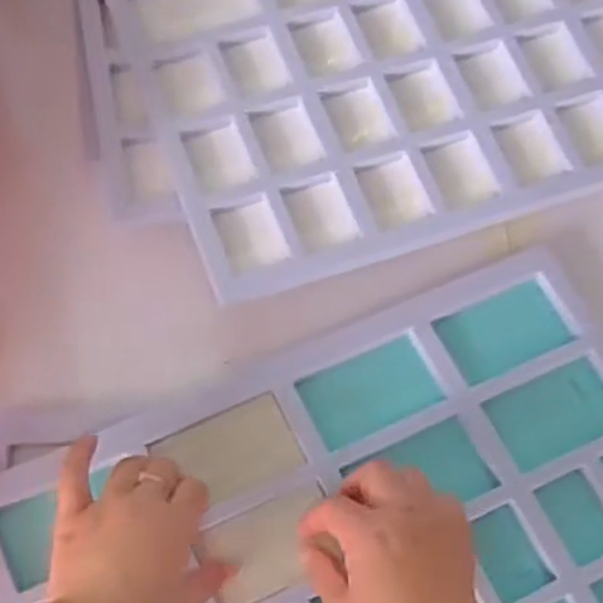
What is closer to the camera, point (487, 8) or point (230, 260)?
point (230, 260)

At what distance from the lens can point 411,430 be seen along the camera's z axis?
537 millimetres

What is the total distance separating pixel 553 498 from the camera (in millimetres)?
518

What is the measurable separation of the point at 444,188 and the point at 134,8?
0.861ft

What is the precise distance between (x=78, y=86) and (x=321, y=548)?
1.250 ft

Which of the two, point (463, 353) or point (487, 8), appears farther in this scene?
point (487, 8)

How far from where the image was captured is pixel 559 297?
590 millimetres

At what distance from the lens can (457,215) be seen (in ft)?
1.915

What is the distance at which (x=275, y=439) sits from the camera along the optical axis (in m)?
0.525

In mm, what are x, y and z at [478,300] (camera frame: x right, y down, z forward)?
(120, 2, 583)

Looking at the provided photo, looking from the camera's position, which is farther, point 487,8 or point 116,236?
point 487,8

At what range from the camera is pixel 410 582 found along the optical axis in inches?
16.25

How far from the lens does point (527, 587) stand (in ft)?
1.626

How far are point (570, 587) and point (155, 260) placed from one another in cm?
33.8

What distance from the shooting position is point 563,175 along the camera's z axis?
1.963 feet

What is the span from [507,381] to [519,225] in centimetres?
13.1

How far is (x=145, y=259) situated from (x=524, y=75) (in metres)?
0.301

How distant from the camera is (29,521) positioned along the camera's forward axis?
496 mm

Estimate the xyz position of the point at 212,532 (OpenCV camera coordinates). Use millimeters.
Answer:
(-54, 142, 492)

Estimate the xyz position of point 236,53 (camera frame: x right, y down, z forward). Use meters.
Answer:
(-0.048, -0.173, 0.628)

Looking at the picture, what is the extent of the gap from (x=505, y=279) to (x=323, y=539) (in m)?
0.234
